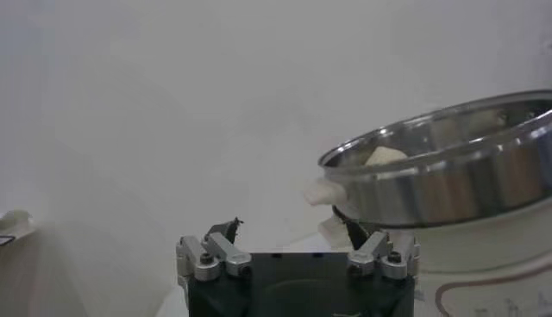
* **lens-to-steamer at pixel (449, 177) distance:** 25.4 centimetres
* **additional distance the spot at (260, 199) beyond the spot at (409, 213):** 37.7 centimetres
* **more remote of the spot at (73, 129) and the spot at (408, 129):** The spot at (73, 129)
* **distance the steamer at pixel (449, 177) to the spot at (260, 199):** 45.2 centimetres
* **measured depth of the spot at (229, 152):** 63.2 centimetres
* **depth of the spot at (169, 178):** 62.4 centimetres
